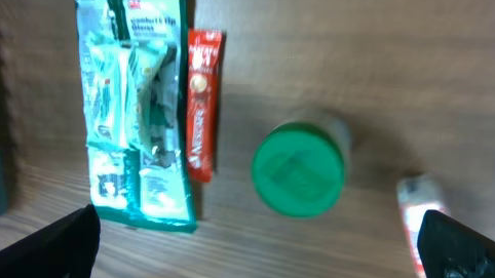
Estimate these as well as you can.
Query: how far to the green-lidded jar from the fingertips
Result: 137 millimetres, roughly.
